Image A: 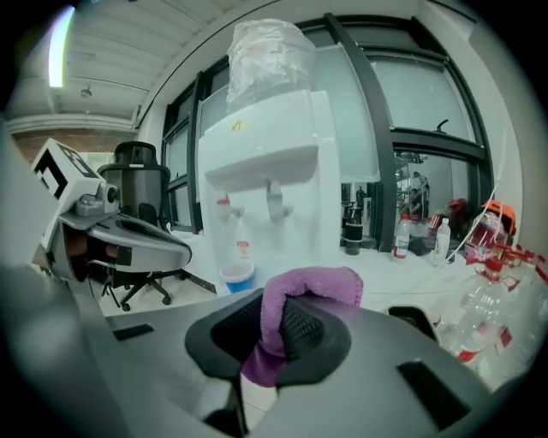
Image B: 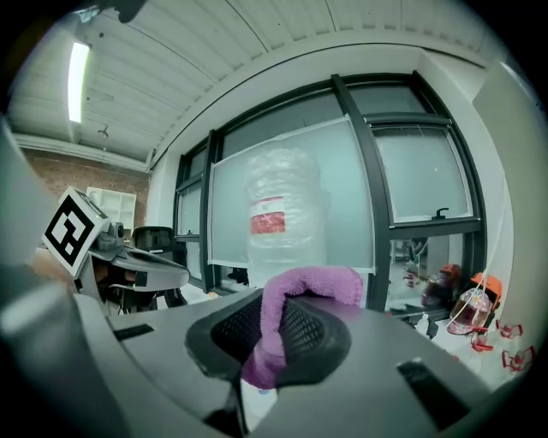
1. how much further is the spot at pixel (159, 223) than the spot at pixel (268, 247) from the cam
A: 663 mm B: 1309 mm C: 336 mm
B: 1309 mm
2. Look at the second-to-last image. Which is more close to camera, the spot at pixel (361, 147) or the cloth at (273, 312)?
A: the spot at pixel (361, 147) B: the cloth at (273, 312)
B: the cloth at (273, 312)
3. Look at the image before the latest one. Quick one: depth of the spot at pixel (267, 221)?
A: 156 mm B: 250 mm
B: 250 mm
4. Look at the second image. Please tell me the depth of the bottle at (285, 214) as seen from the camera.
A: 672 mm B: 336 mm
B: 336 mm
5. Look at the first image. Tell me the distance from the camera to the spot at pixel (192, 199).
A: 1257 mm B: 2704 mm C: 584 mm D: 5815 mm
A: 1257 mm
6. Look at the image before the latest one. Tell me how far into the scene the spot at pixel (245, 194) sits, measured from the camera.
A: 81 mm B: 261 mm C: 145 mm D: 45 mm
B: 261 mm
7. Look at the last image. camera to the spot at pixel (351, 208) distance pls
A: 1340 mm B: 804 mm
B: 804 mm
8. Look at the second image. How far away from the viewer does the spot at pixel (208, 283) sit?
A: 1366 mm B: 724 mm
A: 1366 mm
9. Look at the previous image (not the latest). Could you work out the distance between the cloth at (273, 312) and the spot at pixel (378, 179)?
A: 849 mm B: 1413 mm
A: 849 mm
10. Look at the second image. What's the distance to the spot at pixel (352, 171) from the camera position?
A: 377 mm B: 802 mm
B: 802 mm
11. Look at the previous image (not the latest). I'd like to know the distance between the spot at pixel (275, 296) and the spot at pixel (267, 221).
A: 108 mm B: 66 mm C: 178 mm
C: 178 mm
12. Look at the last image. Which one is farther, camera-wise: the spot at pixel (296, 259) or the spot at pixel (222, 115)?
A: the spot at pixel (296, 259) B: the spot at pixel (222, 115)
B: the spot at pixel (222, 115)
